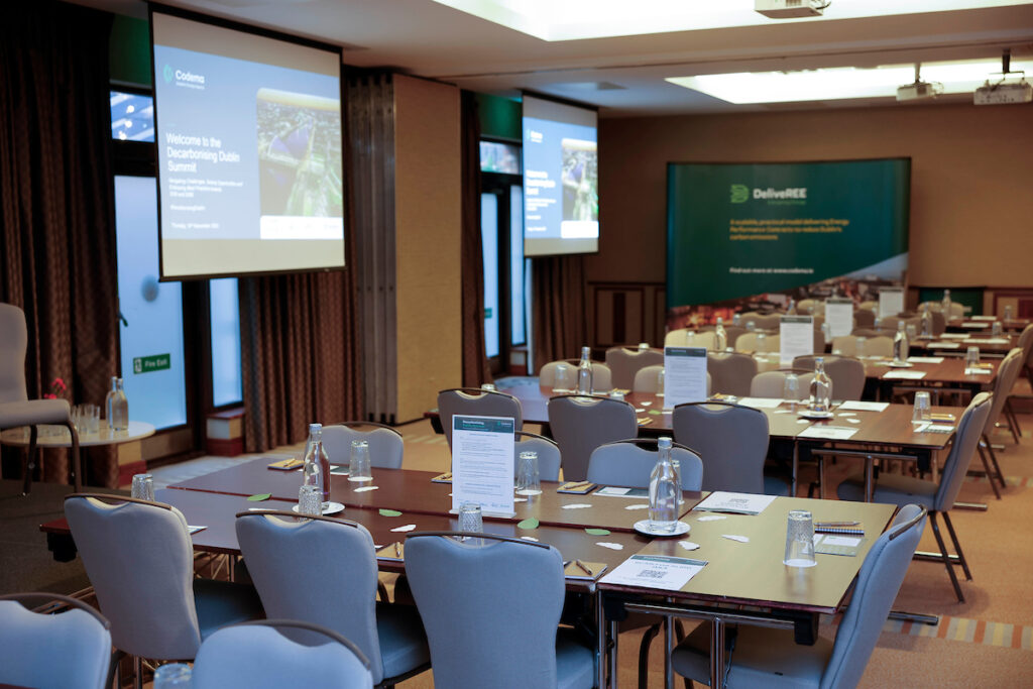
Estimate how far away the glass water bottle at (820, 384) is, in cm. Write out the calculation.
Edges: (821, 357), (817, 411)
Actual size ≈ 28.0 cm
Size in pixels = √((821 - 817)² + (411 - 357)²) = 54 px
Focal length ≈ 1050 px
Depth = focal length × actual size / size in pixels = 1050 × 28.0 / 54 = 544.4 cm
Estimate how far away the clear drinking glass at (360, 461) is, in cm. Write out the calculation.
Edges: (360, 439), (360, 484)
Actual size ≈ 16.6 cm
Size in pixels = 484 - 439 = 45 px
Depth = focal length × actual size / size in pixels = 1050 × 16.6 / 45 = 387.3 cm
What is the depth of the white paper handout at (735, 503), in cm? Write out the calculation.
Edges: (693, 509), (775, 496)
Actual size ≈ 28.1 cm
Size in pixels = √((775 - 693)² + (509 - 496)²) = 83 px
Depth = focal length × actual size / size in pixels = 1050 × 28.1 / 83 = 355.5 cm
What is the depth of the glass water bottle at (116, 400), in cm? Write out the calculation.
Edges: (115, 376), (117, 431)
Actual size ≈ 30.1 cm
Size in pixels = √((117 - 115)² + (431 - 376)²) = 55 px
Depth = focal length × actual size / size in pixels = 1050 × 30.1 / 55 = 574.6 cm
